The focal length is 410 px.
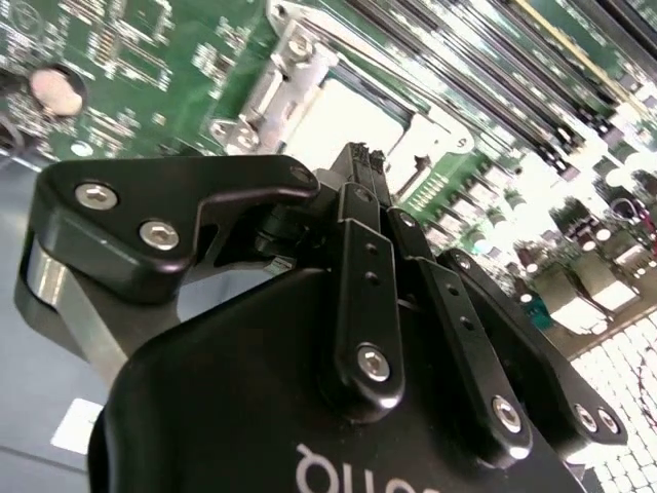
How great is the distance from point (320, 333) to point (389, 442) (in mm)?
23

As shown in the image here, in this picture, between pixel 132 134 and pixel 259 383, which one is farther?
pixel 132 134

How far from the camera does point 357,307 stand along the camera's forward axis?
0.079m

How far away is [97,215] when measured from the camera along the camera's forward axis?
2.78 inches

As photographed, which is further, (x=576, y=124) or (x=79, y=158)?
(x=79, y=158)

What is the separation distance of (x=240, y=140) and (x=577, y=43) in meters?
0.144

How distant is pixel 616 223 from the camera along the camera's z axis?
8.13 inches

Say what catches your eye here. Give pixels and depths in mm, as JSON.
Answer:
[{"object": "cpu", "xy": [345, 129], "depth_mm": 177}]

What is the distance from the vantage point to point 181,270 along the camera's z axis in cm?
7.4

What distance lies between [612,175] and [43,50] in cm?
25.6

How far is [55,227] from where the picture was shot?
0.069m

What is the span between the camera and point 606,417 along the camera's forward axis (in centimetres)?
9.4

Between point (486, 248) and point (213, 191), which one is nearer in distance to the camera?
point (213, 191)

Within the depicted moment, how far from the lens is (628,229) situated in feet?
0.675

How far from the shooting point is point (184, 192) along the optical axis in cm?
8.7

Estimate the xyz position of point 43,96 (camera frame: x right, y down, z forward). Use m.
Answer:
(-0.124, -0.065, 0.176)

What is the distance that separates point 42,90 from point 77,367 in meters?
0.119

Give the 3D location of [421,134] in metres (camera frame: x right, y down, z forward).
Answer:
(0.042, -0.049, 0.178)
